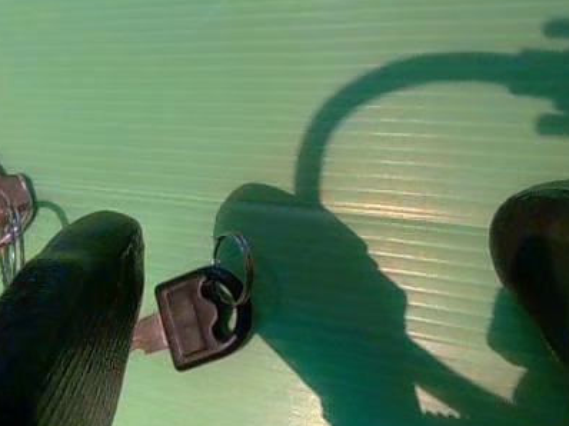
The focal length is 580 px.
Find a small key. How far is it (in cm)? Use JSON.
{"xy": [189, 325], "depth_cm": 11.8}
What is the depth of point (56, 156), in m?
0.147
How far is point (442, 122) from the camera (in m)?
0.110
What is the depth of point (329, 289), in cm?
11.8
